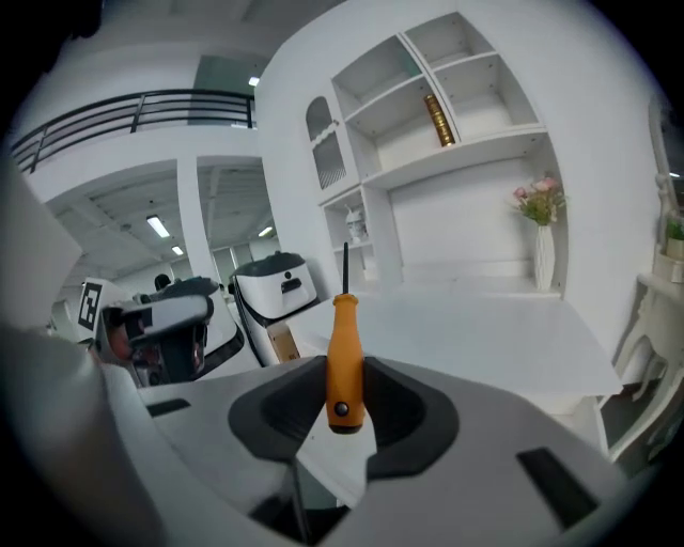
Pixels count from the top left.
Question: What's the z-distance of the screwdriver from the camera?
Answer: 10.4 cm

Question: What depth does the camera see the point at (263, 231) at?
Answer: 535.0 cm

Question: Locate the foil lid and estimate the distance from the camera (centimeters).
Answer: can't see any foil lid

Question: between the point at (344, 402) and the point at (234, 293) which is further from camera
Answer: the point at (234, 293)

